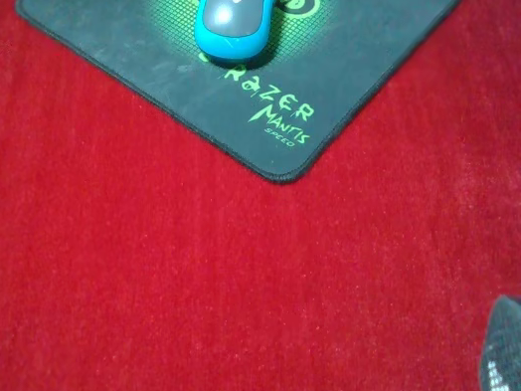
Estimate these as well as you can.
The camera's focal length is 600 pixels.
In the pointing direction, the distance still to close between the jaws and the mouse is 34.0 cm.
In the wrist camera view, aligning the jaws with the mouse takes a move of 1.7 cm right and 3.0 cm up.
